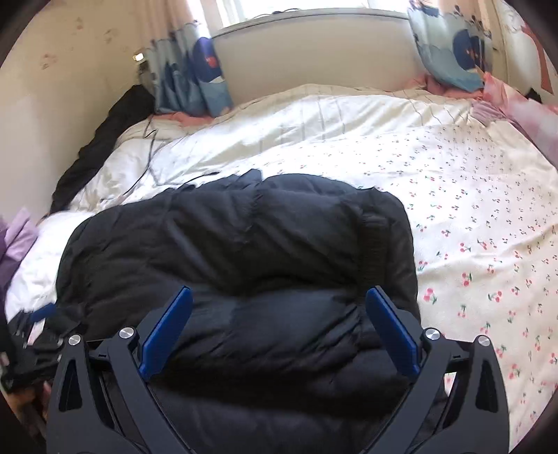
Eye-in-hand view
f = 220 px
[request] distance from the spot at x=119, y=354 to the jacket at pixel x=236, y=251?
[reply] 4.9 inches.
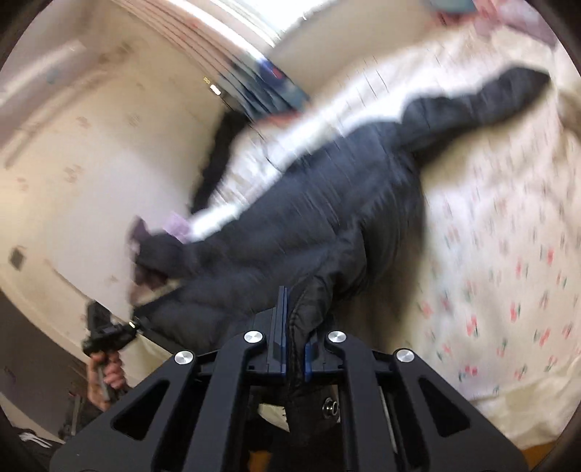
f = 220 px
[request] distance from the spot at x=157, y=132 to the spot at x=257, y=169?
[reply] 31.3 inches.
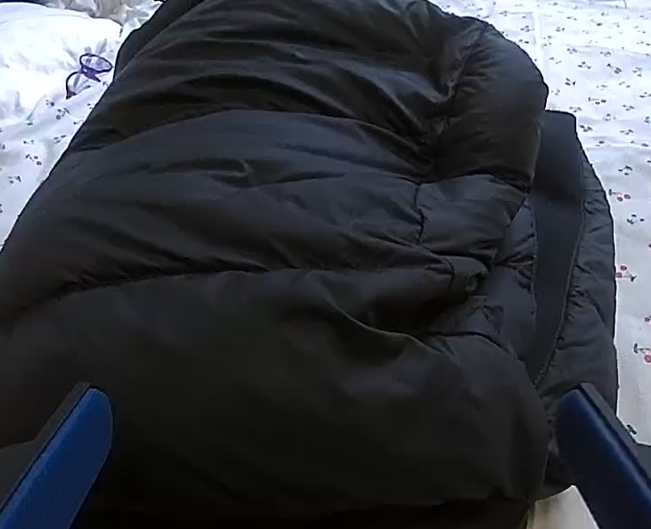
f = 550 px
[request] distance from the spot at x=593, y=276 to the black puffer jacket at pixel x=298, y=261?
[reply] 7.4 inches.
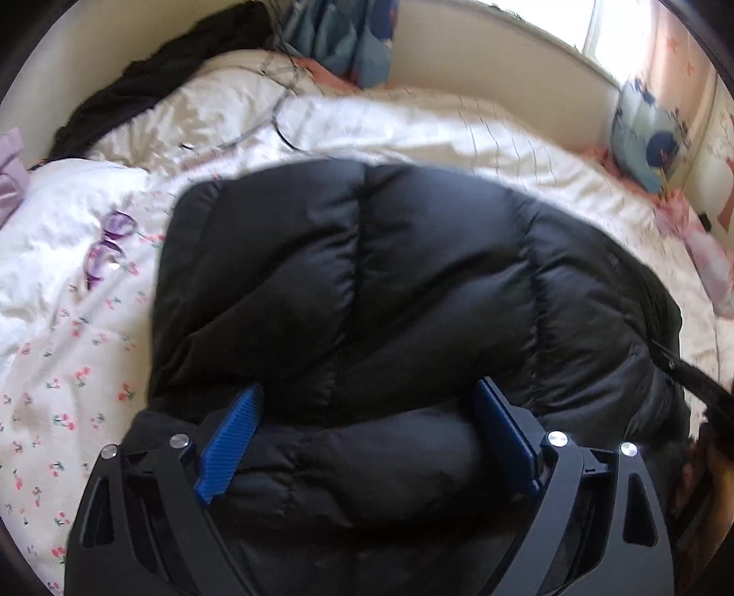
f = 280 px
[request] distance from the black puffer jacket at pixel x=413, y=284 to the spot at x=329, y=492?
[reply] 3.3 inches.
